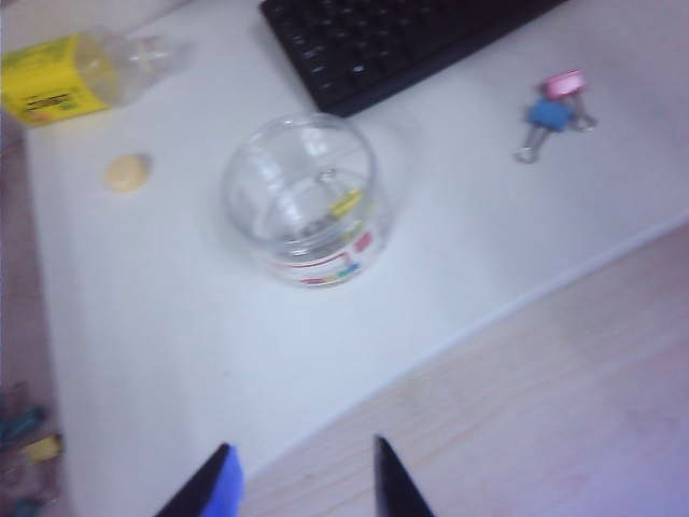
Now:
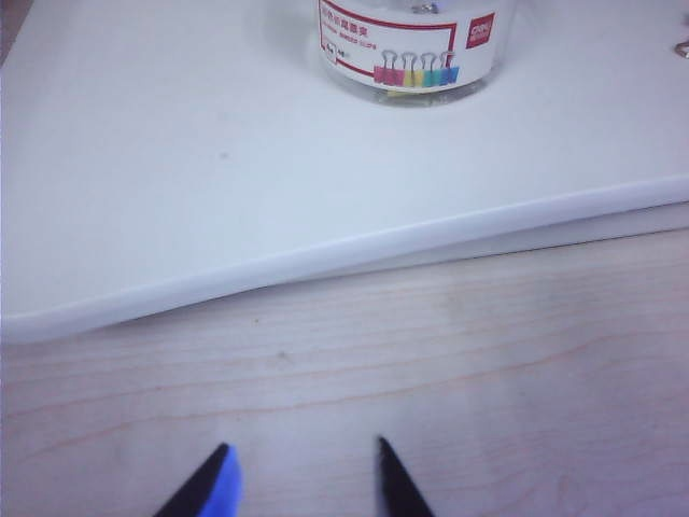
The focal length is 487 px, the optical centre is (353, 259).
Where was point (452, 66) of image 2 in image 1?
[354, 263]
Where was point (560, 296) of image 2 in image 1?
[477, 373]
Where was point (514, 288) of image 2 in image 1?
[445, 375]
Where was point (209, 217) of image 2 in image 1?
[235, 427]
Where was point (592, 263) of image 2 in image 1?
[494, 338]
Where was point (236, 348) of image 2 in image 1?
[280, 478]
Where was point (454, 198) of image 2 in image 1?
[381, 363]
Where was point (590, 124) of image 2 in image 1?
[459, 264]
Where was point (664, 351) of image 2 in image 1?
[549, 398]
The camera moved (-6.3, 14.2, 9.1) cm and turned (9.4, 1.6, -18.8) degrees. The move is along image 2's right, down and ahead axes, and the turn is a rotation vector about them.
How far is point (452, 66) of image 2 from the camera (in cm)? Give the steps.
In image 1: (354, 263)
Lens distortion: small
Corrected for the turn = (354, 263) rotated by (-9.4, -1.6, 18.8) degrees = (326, 340)
Disparity in y = 340 - 66 = 274 px
Pixels from centre = 340 - 259 = 81 px
Depth = (focal length * move down - pixels from centre * move ahead) / disparity = (487 * 14.2 - 81 * 9.1) / 274 = (6915.4 - 737.1) / 274 = 6178.3 / 274 = 22.5 cm
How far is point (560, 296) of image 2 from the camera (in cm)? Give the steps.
In image 1: (477, 373)
Lens distortion: small
Corrected for the turn = (477, 373) rotated by (-9.4, -1.6, 18.8) degrees = (411, 494)
Disparity in y = 494 - 296 = 198 px
Pixels from centre = 494 - 259 = 235 px
Depth = (focal length * move down - pixels from centre * move ahead) / disparity = (487 * 14.2 - 235 * 9.1) / 198 = (6915.4 - 2138.5) / 198 = 4776.9 / 198 = 24.1 cm
